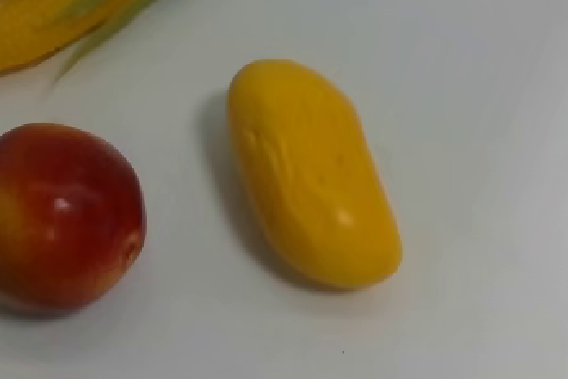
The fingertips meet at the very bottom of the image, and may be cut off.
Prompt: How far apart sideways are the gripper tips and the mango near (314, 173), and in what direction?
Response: right by 2.0 centimetres

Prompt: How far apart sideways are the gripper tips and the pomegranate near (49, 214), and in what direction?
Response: left by 8.5 centimetres

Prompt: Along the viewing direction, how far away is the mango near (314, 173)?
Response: 42.3 centimetres

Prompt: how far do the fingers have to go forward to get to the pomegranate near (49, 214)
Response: 24.1 centimetres

